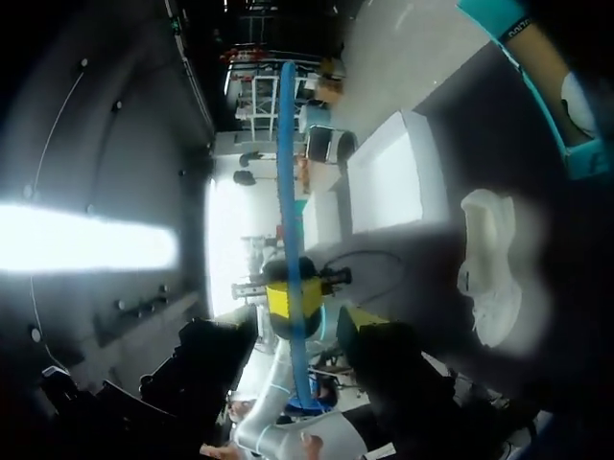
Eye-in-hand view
closer: the spot at [444, 297] or the spot at [177, 274]	the spot at [444, 297]
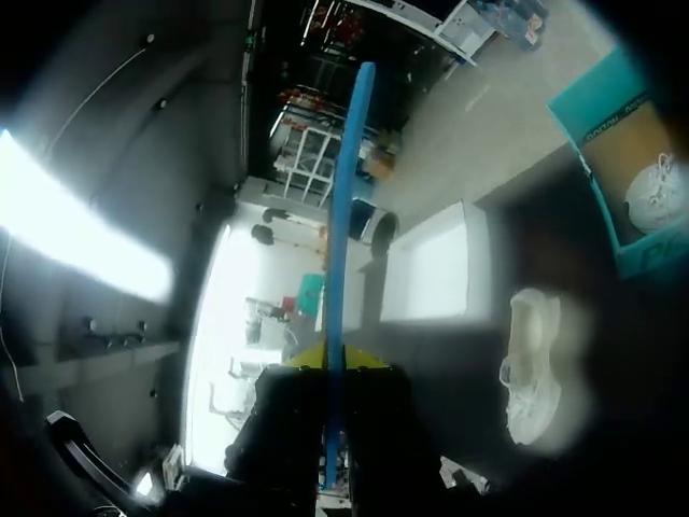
closer: the spot at [384, 323] or the spot at [245, 264]	the spot at [384, 323]
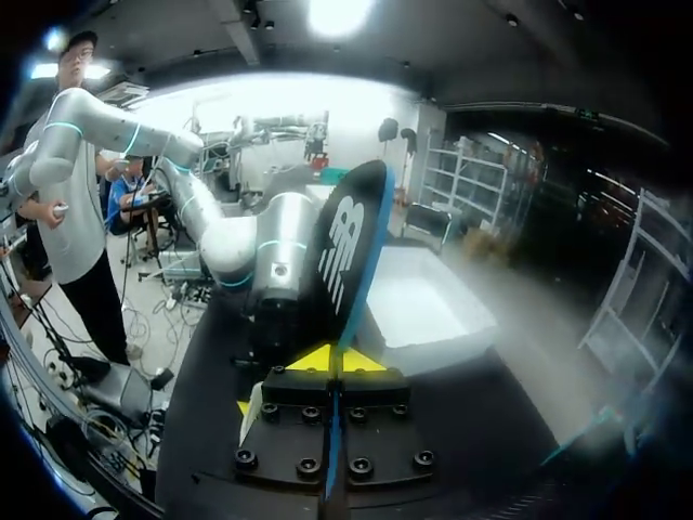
closer: the spot at [329, 94] or the spot at [523, 286]	the spot at [523, 286]
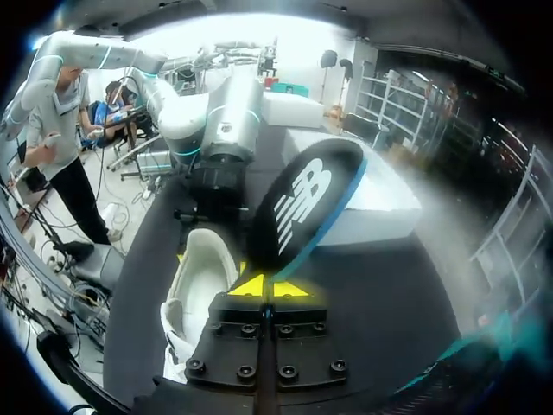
closer: the spot at [200, 171] or the spot at [303, 89]	the spot at [200, 171]
